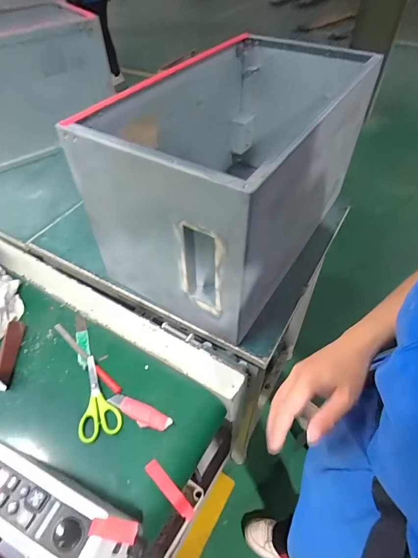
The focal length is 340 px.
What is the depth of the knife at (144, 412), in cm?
49.5
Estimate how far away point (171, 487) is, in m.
0.45
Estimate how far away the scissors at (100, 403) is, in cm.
51.8
